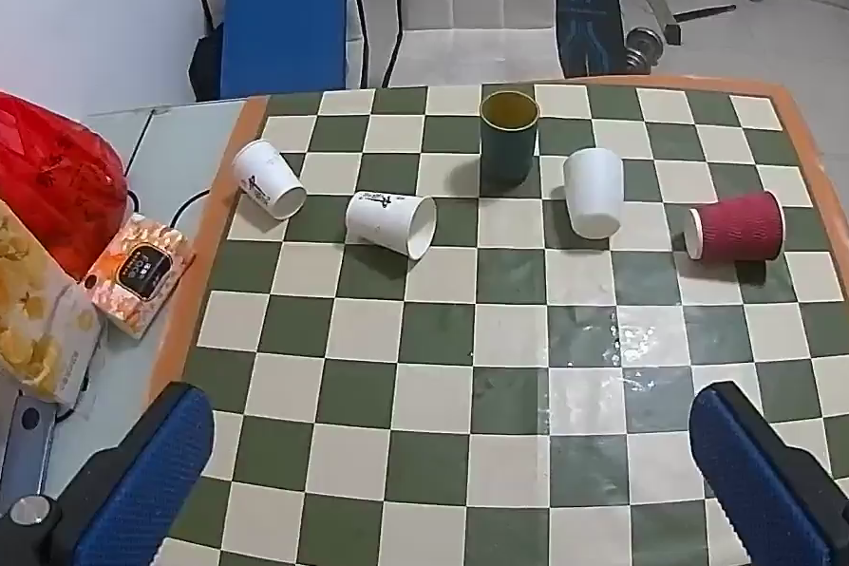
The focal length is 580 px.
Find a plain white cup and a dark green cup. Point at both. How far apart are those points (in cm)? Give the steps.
Plain white cup: pixel (594, 194), depth ~ 64.6 cm
Dark green cup: pixel (509, 139), depth ~ 67.0 cm
Gap in the image plane ~ 11.5 cm
Depth gap = 67.0 - 64.6 = 2.4 cm
Total distance = sqrt(gap in the image plane**2 + depth gap**2) = sqrt(11.5**2 + 2.4**2) = 11.7 cm
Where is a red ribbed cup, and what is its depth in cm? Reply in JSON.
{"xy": [735, 227], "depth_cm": 60.6}
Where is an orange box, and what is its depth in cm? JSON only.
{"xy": [141, 274], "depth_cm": 61.3}
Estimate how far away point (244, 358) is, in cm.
60.3
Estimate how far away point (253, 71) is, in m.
1.229
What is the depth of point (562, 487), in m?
0.508
